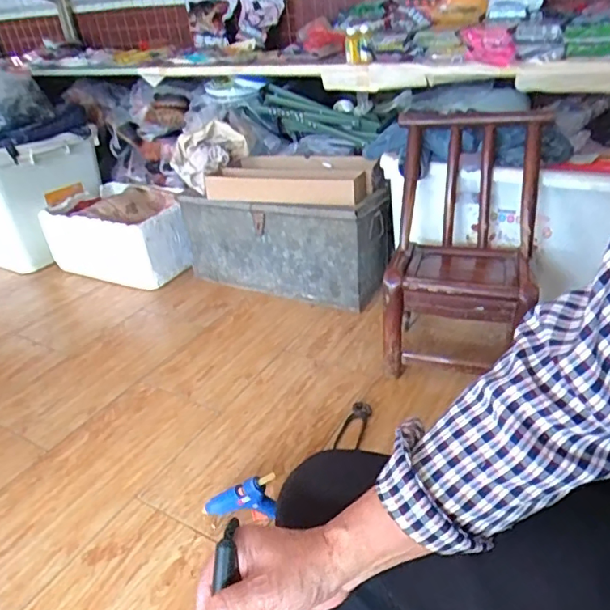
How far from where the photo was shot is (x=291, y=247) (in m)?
1.55

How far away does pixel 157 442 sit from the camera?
1200mm

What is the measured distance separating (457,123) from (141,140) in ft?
4.06

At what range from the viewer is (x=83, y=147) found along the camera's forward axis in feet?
6.15

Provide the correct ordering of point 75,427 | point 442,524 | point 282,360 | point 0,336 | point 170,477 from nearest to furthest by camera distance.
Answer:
point 442,524, point 170,477, point 75,427, point 282,360, point 0,336

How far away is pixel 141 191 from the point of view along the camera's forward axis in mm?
1902

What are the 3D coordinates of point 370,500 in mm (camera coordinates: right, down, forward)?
(54, 161, 429)

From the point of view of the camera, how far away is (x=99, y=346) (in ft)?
5.00

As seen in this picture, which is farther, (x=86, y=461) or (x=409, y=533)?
(x=86, y=461)

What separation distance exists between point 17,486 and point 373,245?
1078 mm

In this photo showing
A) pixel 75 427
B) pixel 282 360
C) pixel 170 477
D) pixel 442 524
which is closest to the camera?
pixel 442 524

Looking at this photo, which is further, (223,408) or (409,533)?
(223,408)

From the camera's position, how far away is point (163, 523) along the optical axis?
3.321 feet

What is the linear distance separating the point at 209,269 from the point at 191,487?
83.3 centimetres

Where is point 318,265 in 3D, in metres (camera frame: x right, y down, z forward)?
(0.040, -0.117, 1.544)

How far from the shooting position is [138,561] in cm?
94.9

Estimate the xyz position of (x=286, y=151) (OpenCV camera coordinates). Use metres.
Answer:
(-0.061, -0.511, 1.733)

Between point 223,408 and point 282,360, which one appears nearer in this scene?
point 223,408

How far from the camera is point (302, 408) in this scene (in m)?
1.25

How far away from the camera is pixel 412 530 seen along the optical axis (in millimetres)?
405

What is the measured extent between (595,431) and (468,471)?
9.5 centimetres

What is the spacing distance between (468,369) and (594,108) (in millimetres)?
753

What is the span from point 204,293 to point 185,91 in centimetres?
72.5
